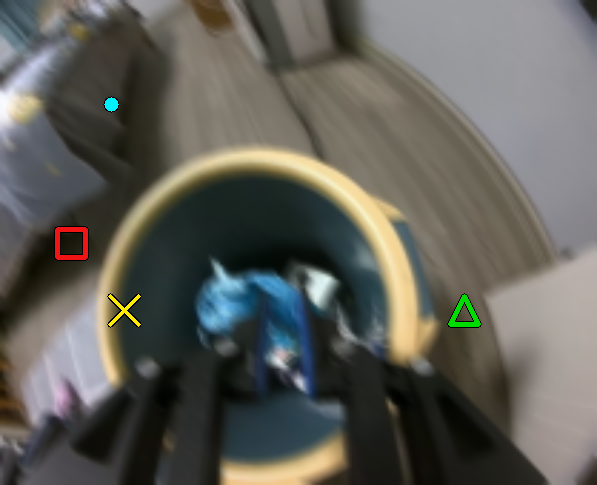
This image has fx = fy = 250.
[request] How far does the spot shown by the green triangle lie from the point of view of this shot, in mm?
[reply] approx. 337 mm
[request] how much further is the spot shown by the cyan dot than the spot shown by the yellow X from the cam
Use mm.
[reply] approx. 405 mm
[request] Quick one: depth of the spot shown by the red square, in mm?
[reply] approx. 619 mm
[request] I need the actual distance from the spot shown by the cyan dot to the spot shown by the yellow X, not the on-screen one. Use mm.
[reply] approx. 826 mm
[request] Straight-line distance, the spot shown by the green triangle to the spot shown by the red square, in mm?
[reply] approx. 1110 mm
